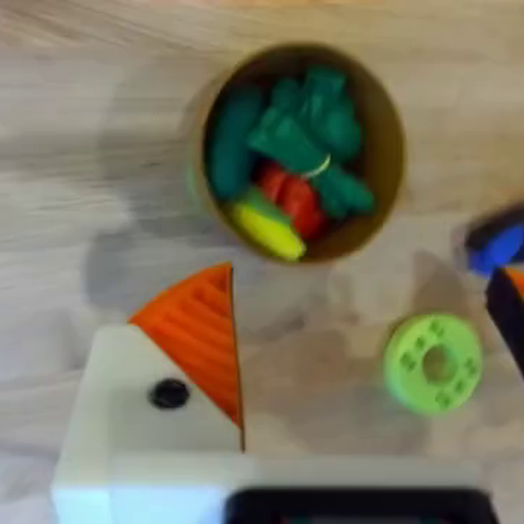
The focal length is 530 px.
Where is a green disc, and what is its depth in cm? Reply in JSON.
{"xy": [433, 350], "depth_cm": 46.9}
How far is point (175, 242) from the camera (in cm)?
40.4
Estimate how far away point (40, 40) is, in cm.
36.3
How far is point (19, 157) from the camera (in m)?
0.368
